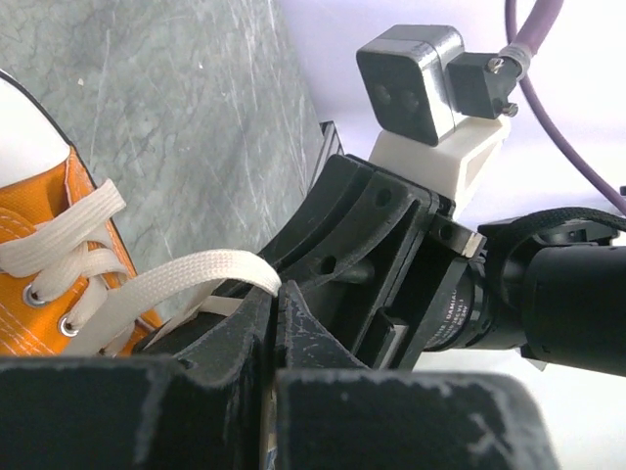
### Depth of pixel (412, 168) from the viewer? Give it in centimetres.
18.2 centimetres

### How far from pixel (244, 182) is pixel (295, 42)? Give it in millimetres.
304 millimetres

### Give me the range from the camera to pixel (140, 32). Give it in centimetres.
27.6 centimetres

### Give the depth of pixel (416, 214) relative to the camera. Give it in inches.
6.1 inches

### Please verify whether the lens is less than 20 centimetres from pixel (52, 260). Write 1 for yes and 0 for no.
1

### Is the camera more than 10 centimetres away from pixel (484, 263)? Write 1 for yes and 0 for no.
1

